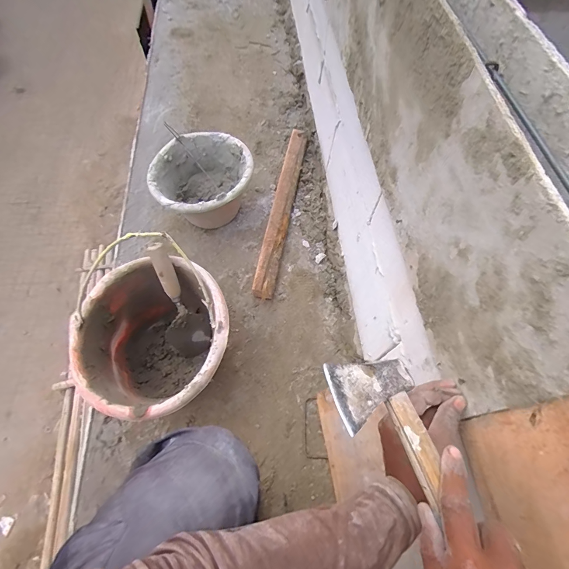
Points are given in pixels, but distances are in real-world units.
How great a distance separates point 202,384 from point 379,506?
34.4 centimetres

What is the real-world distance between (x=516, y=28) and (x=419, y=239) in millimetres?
253

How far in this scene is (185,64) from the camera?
4.164ft

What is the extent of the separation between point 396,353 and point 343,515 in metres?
0.31

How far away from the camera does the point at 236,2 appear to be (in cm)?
150.0

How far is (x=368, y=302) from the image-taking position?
699 millimetres

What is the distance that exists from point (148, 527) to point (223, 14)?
1828 mm

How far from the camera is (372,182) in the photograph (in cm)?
64.7

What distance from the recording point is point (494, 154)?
11.89 inches

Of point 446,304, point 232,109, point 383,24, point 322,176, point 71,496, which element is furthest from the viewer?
point 232,109

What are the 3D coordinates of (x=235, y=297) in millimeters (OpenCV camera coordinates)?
(-125, 34, 854)

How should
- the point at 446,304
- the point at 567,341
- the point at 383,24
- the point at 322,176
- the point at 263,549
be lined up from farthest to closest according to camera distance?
the point at 322,176 → the point at 383,24 → the point at 446,304 → the point at 263,549 → the point at 567,341

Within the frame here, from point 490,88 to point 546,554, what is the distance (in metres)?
0.41

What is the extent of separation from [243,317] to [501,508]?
1.993 feet

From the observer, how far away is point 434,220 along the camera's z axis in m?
0.41

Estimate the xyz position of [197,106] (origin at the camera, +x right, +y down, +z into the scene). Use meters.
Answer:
(-0.310, -0.633, 1.180)

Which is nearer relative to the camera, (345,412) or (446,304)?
(345,412)

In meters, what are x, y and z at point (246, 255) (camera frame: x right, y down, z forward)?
(-0.104, -0.081, 0.909)

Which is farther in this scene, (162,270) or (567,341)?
(162,270)

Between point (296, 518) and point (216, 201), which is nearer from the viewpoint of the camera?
point (296, 518)

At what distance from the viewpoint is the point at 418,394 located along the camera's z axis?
14.75 inches

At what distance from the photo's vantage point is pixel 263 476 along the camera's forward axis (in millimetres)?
662

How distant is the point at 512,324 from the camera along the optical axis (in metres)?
0.29
